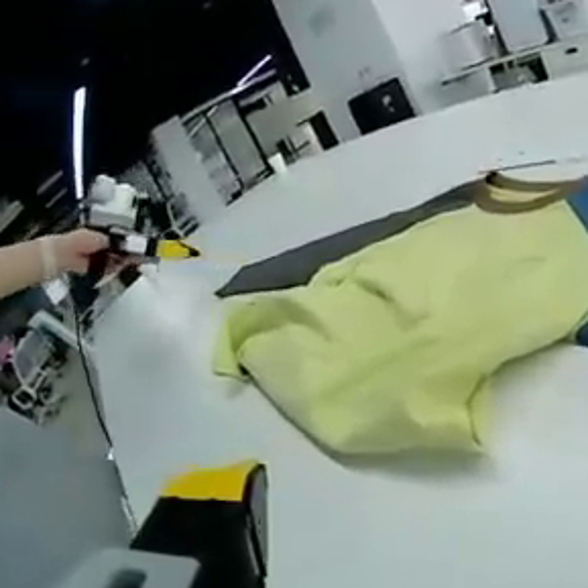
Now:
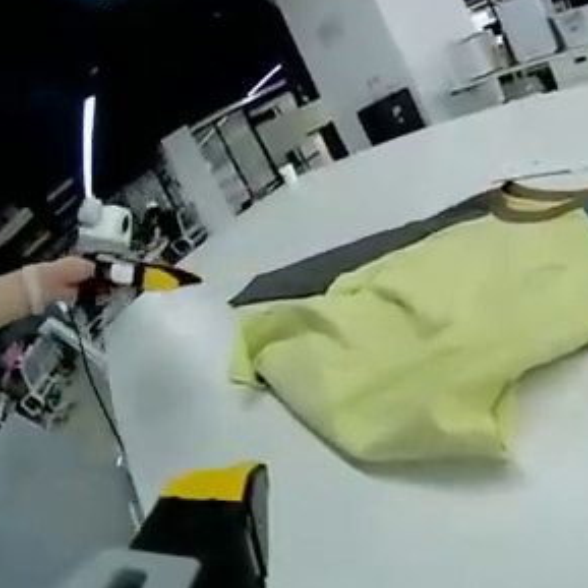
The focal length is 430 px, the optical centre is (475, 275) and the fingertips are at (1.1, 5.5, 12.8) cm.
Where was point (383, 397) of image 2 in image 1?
[360, 389]
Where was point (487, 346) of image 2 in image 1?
[464, 338]
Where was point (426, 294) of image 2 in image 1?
[407, 285]
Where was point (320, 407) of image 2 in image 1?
[298, 399]
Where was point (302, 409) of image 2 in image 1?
[281, 401]
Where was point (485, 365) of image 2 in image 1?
[462, 357]
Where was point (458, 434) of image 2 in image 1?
[433, 427]
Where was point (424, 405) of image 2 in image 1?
[399, 398]
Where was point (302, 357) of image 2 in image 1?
[283, 348]
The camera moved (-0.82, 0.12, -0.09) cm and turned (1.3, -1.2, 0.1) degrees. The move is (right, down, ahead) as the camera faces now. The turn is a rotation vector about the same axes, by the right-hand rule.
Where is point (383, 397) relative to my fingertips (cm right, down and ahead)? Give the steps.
In image 1: (360, 389)
Lens distortion: small
With the camera's turn undone = (360, 389) rotated by (-1.3, 1.2, -0.1) degrees = (369, 399)
Parallax in x = 369 − 383 = -14 px
Pixels from centre = 369 − 475 = -106 px
Depth = (focal length × move right − pixels from centre × move ahead) / parallax = (430 × (-0.82) − (-106) × (-0.09)) / (-14) = (-352.6 − 9.54) / (-14) = -362.14 / (-14) = 25.9 cm
Right of the camera ≈ -5.8 cm
Down from the camera ≈ 7.7 cm
Offset = (right, down, depth) − fingertips = (-5.8, 7.7, 25.9) − (1.1, 5.5, 12.8) = (-6.9, 2.2, 13.1) cm
Is that point where the fingertips would close? no
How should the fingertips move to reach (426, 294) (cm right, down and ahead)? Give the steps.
In image 1: (407, 285)
Lens distortion: small
With the camera's turn undone = (407, 285) rotated by (-1.3, 1.2, -0.1) degrees = (416, 295)
Parallax in x = 416 − 426 = -10 px
Pixels from centre = 416 − 475 = -59 px
Depth = (focal length × move right − pixels from centre × move ahead) / parallax = (430 × (-0.82) − (-59) × (-0.09)) / (-10) = (-352.6 − 5.31) / (-10) = -357.91 / (-10) = 35.8 cm
Right of the camera = (x − centre x) × depth / focal length = (426 − 475) × 35.8 / 430 = -4.1 cm
Down from the camera = (y − centre y) × depth / focal length = (294 − 275) × 35.8 / 430 = 1.6 cm
Offset = (right, down, depth) − fingertips = (-4.1, 1.6, 35.8) − (1.1, 5.5, 12.8) = (-5.2, -3.9, 23.0) cm
Is that point where the fingertips would close? no
